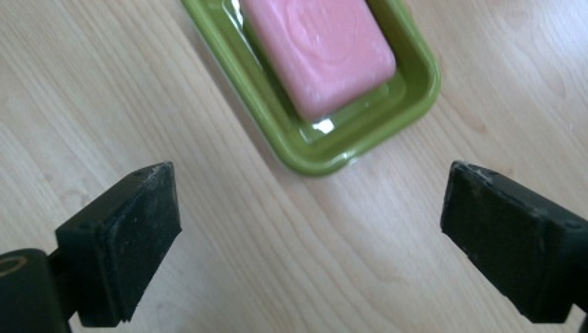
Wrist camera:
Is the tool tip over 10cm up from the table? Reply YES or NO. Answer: NO
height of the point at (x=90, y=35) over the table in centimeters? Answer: 0.0cm
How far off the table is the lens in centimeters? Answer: 17.8cm
